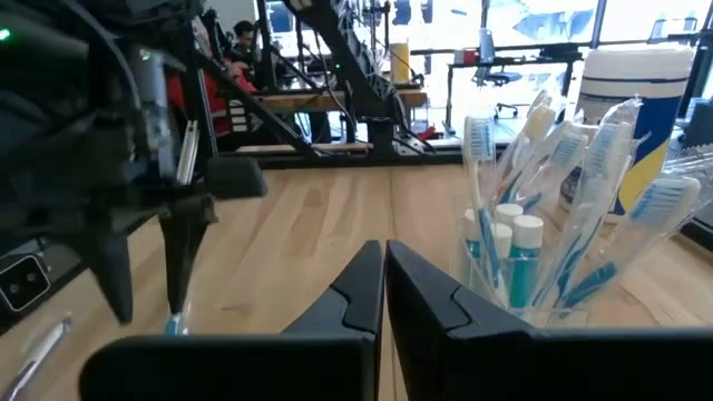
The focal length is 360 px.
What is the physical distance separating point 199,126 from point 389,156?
1.240 ft

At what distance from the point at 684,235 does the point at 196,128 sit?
78.1 centimetres

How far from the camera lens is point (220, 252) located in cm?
45.4

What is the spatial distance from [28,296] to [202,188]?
0.27 metres

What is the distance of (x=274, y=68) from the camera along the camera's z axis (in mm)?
1934

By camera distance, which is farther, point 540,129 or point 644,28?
point 644,28

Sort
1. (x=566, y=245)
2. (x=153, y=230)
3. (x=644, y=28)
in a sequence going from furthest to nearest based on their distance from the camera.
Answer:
(x=644, y=28), (x=153, y=230), (x=566, y=245)

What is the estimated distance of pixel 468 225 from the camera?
30.0 cm

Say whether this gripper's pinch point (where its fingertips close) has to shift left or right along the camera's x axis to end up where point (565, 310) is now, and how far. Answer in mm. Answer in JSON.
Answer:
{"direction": "right", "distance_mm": 117}

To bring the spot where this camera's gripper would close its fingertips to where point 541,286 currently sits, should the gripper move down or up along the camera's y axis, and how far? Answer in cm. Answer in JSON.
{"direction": "down", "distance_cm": 3.9}

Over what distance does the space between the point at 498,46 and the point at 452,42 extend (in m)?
0.46

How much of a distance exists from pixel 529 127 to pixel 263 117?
0.54 meters

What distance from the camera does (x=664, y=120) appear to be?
1.342 feet

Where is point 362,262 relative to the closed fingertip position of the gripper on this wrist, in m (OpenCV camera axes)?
(-0.009, -0.003, -0.021)

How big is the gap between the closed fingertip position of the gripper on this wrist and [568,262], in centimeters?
16.3

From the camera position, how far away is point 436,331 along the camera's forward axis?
0.06 meters

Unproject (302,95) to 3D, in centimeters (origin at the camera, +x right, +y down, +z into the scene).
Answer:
(-25.7, -50.9, 179.1)

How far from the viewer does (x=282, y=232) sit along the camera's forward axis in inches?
19.43

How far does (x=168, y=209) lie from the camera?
0.804 ft

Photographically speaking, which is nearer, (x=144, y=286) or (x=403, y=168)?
(x=144, y=286)

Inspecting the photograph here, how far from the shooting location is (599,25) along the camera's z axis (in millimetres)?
3491

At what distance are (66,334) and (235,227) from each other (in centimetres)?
22.6

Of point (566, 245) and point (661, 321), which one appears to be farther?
point (661, 321)

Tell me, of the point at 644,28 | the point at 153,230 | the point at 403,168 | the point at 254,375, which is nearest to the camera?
the point at 254,375

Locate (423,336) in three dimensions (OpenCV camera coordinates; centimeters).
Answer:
(1.4, 2.7, 7.1)

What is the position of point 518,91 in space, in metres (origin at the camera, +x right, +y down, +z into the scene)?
(1.647, -1.068, 3.619)

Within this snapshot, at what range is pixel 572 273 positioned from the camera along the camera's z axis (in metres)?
0.22
